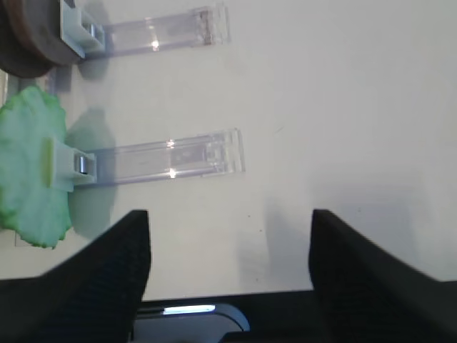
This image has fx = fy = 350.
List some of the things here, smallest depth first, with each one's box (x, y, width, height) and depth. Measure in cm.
green lettuce leaf: [0, 86, 71, 161]; 24.2 cm
brown round object: [3, 0, 78, 66]; 26.2 cm
white plastic clip: [50, 139, 46, 53]; 26.8 cm
brown round object: [0, 1, 52, 78]; 27.8 cm
white plastic clip: [60, 0, 46, 59]; 30.0 cm
clear plastic strip: [80, 129, 164, 58]; 30.0 cm
clear plastic strip: [86, 4, 144, 55]; 33.0 cm

